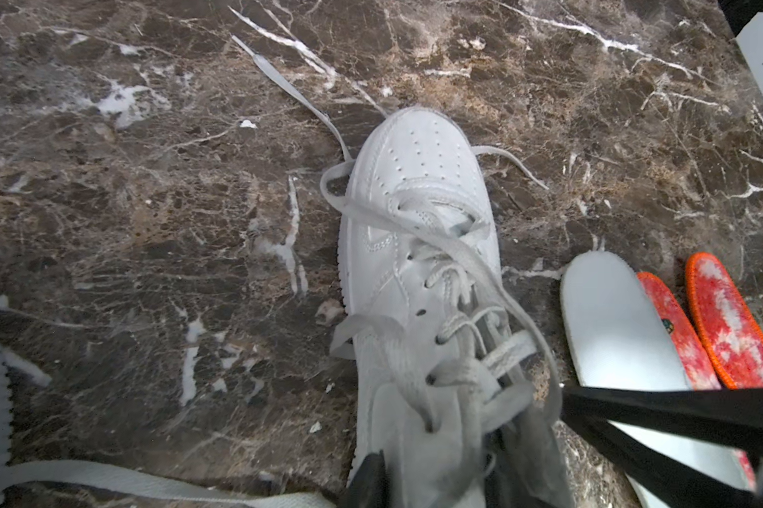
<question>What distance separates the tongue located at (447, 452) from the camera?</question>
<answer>Approx. 8.1 cm</answer>
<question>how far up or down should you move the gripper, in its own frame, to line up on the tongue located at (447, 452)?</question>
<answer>1.6 cm up</answer>
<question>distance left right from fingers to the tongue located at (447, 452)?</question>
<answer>0.4 cm to the right</answer>
